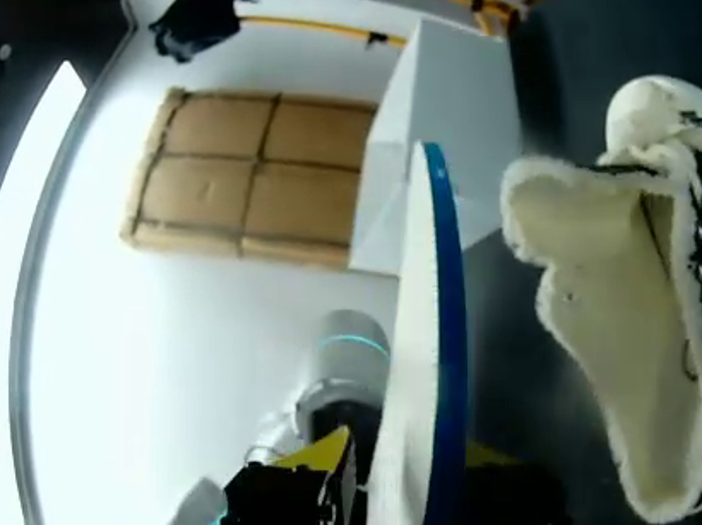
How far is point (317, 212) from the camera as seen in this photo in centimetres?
148.8

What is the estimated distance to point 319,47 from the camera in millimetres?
1866

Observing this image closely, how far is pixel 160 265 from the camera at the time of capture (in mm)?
1517

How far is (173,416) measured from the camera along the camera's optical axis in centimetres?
136.0

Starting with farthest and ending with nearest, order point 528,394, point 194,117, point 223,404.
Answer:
point 194,117 → point 223,404 → point 528,394

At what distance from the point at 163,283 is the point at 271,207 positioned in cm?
60.6

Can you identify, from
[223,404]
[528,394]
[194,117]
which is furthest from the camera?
[194,117]

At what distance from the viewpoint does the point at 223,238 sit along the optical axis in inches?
56.67

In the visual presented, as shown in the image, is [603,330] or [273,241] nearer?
[603,330]

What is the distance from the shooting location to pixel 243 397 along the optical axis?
1.42m

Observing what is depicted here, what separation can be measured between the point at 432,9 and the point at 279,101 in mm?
1050

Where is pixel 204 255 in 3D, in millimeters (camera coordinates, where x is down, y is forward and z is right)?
(-44, 1547, -661)

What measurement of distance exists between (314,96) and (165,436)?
170.2 cm

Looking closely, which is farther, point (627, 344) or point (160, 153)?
point (160, 153)

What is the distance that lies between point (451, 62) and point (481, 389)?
41.3 centimetres

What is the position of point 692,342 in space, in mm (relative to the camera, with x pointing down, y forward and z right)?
(25, 82, 119)

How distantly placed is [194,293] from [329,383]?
54.92 inches

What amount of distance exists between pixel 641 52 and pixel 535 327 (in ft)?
0.91

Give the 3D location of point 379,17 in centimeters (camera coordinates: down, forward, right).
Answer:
(-144.9, 178.0, 11.0)

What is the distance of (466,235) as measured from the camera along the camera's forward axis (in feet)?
1.50

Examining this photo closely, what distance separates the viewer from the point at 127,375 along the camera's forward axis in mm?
1376

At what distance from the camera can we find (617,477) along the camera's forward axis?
6.42 inches

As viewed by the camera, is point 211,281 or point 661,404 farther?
point 211,281
